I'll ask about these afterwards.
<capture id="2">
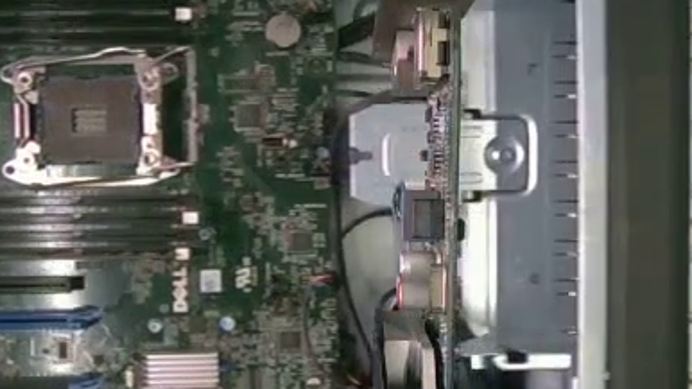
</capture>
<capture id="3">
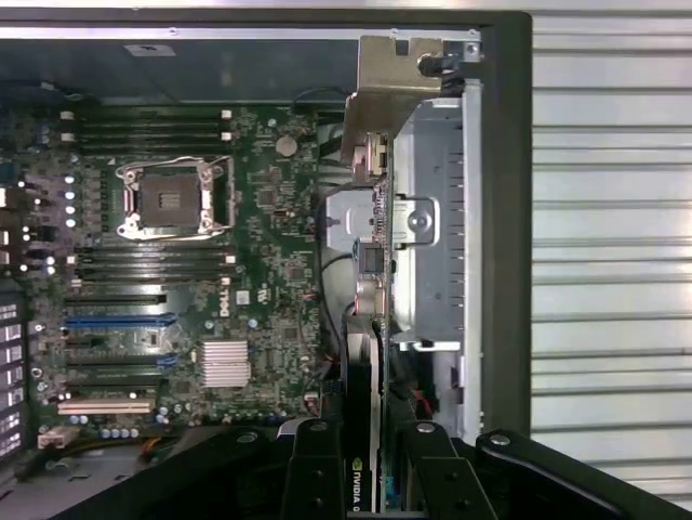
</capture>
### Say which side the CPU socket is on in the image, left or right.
Left.

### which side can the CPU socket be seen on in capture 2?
Left.

